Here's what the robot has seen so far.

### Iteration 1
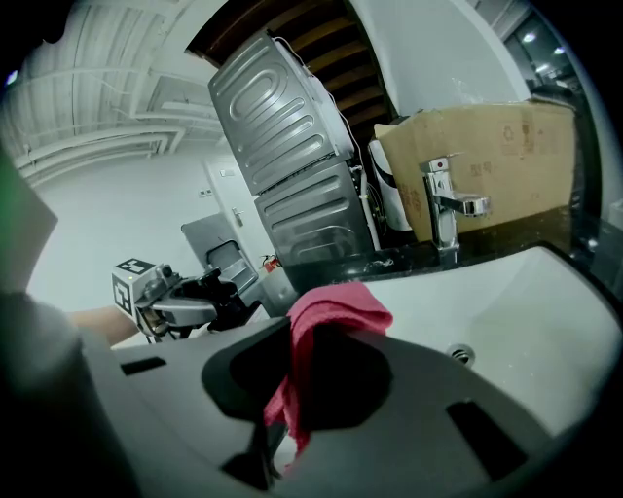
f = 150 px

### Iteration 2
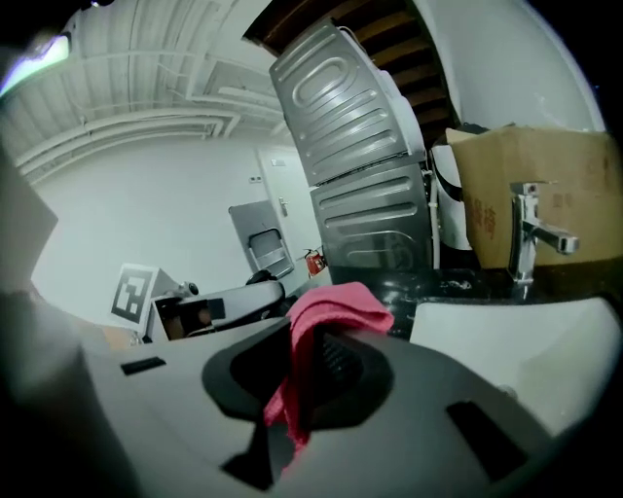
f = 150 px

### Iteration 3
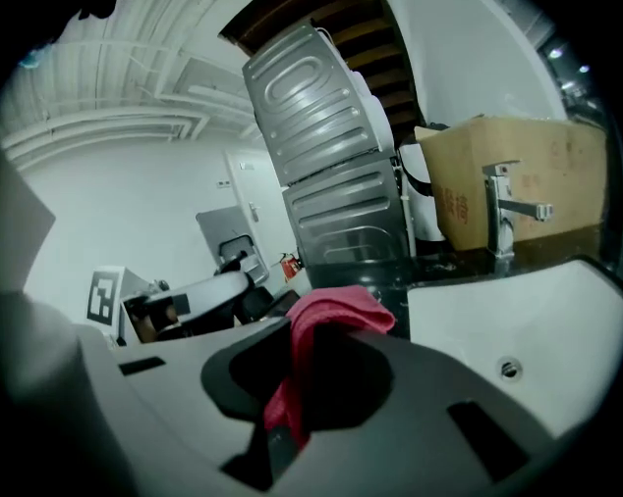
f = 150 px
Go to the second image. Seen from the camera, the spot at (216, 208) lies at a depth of 67.3 in.

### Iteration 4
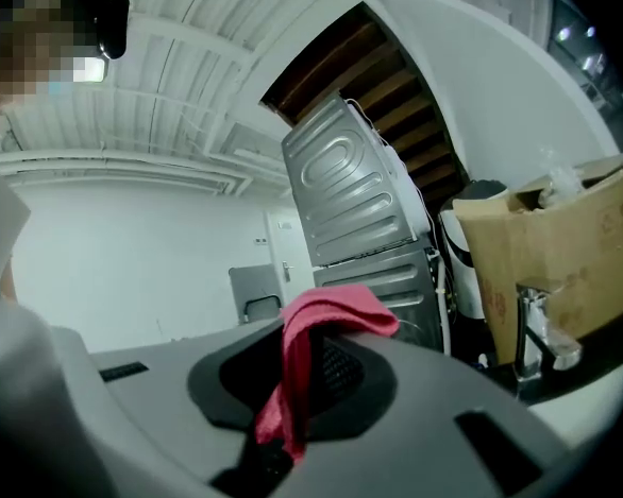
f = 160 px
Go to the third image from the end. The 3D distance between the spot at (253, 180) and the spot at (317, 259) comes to 67.6 in.
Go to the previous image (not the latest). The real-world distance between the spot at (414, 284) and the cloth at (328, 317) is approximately 8.8 in.
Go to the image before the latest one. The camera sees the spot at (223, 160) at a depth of 73.6 in.
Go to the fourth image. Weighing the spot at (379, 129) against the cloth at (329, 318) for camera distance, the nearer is the cloth at (329, 318).
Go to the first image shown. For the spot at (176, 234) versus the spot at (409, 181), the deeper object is the spot at (176, 234).
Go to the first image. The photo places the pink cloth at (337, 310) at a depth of 3.5 in.
